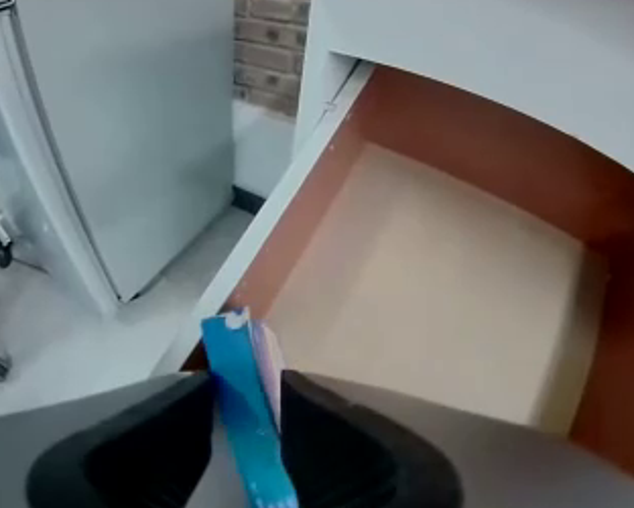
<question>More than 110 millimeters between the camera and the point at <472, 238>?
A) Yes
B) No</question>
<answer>A</answer>
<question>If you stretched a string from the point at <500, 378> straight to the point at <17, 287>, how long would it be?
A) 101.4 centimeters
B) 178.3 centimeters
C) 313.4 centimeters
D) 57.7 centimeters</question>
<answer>A</answer>
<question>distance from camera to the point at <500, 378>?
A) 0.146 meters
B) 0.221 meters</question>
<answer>B</answer>
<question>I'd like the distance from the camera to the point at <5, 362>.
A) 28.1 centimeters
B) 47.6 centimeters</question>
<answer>B</answer>
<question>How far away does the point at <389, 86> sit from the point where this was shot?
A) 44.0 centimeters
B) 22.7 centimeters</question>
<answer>B</answer>
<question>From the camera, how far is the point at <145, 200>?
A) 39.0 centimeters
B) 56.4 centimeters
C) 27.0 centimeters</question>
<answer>B</answer>
